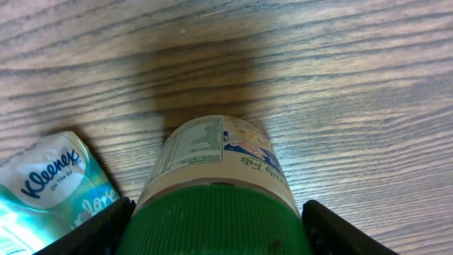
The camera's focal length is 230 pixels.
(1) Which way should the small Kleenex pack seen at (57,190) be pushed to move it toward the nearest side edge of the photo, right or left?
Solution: left
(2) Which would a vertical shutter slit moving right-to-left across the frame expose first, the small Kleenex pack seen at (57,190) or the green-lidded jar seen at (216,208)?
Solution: the green-lidded jar
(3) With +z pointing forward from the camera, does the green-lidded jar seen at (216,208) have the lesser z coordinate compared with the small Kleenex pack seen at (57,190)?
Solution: yes
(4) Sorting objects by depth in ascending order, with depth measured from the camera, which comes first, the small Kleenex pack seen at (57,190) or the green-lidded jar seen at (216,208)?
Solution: the green-lidded jar
